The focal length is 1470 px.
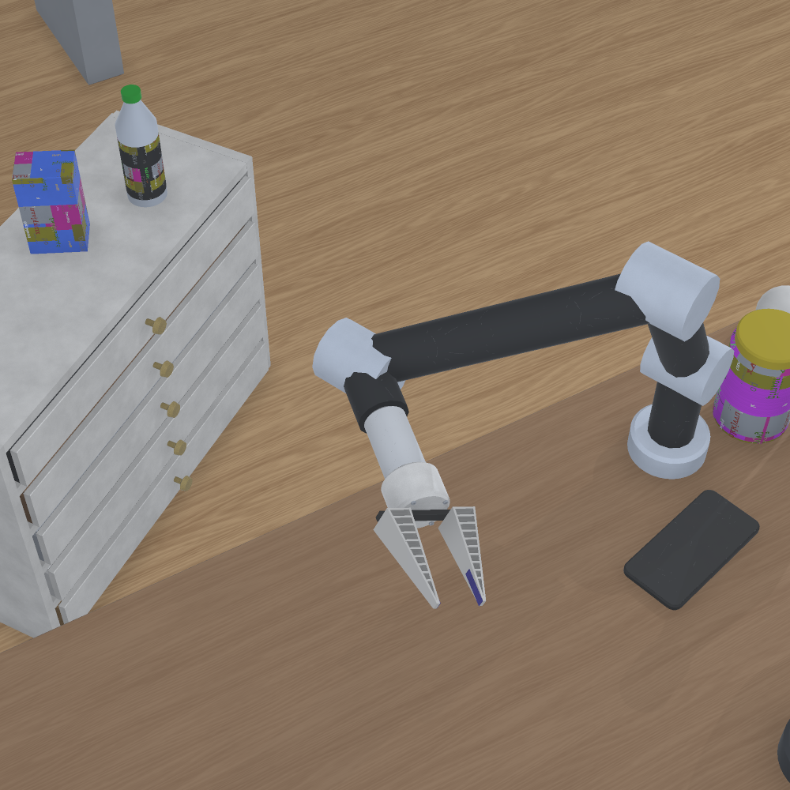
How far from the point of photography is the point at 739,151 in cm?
325.4

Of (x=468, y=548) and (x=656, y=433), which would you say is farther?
(x=656, y=433)

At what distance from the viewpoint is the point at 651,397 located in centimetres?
168.9

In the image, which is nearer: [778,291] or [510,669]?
[510,669]

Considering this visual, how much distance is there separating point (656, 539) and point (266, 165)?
1.87 m

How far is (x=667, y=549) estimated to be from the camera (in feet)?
5.06

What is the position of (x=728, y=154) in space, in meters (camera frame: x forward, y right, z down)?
(3.246, 0.735, -0.530)

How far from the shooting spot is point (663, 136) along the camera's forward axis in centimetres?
328.6

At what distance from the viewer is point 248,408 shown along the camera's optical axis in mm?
2765

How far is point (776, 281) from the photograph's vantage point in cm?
299.0

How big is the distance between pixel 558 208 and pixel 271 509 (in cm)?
97.4

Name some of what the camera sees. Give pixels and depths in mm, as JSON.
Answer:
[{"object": "jar", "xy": [757, 379], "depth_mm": 1563}]

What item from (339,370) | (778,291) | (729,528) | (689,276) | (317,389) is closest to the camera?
(689,276)

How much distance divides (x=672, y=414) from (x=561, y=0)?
229.2 cm

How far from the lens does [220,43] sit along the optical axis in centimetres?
349.9

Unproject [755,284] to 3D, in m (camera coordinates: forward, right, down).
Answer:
(2.984, 0.730, -0.223)

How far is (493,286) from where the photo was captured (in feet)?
9.77

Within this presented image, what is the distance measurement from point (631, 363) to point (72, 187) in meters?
1.17
